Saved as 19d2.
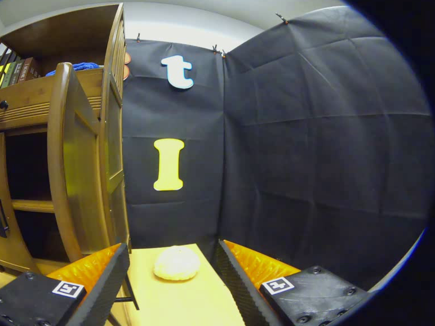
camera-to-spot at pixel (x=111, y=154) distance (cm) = 39.5
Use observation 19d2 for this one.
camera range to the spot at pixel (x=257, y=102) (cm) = 92.9
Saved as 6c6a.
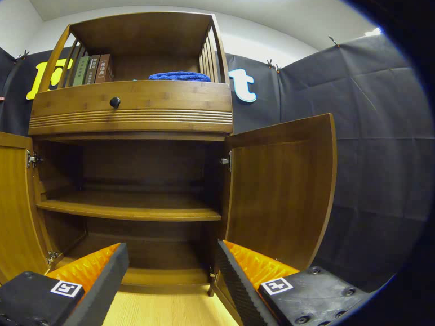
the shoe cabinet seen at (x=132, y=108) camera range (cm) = 36.5
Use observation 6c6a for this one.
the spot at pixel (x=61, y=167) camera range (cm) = 45.2
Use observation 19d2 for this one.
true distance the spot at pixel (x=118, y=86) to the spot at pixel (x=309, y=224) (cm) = 95.1
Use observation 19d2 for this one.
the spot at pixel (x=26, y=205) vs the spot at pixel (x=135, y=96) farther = spot at pixel (x=135, y=96)
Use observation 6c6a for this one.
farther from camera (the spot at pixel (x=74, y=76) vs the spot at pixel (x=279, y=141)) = spot at pixel (x=74, y=76)
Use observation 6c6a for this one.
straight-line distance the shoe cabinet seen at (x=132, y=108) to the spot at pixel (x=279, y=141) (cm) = 32.4
